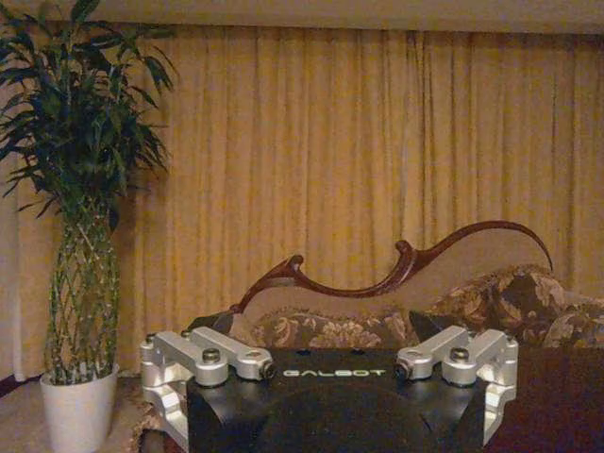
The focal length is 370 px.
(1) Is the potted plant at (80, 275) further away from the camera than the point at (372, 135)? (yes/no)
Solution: no
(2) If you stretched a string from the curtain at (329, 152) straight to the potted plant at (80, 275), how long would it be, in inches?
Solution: 62.1 in
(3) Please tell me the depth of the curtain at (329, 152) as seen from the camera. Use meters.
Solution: 2.428 m
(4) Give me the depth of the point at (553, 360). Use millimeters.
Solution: 684 mm
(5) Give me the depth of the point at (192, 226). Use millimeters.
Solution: 2410 mm
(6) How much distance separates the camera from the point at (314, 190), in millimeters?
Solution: 2430 mm
